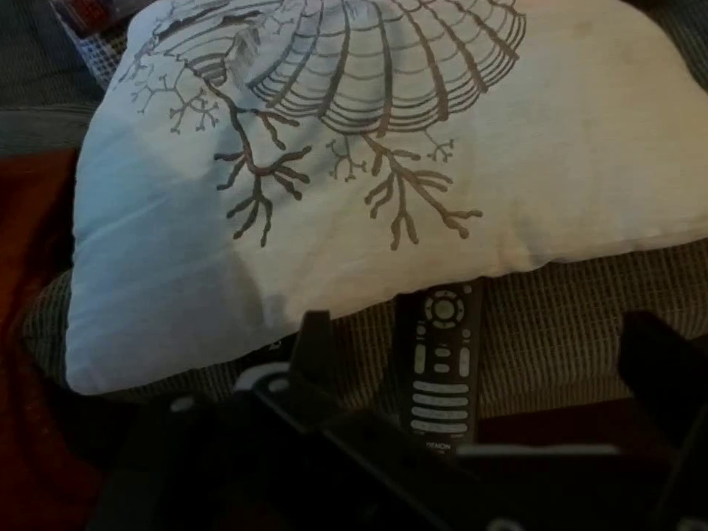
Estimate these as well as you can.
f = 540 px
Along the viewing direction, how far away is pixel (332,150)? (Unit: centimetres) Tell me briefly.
In this image, the depth of pixel (332,150) is roughly 30.2 cm.

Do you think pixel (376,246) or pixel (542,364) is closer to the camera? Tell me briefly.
Between pixel (376,246) and pixel (542,364), the one that comes first in depth is pixel (376,246).

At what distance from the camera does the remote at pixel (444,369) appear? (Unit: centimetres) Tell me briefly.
From the lens, the remote at pixel (444,369) is about 34.6 cm away.

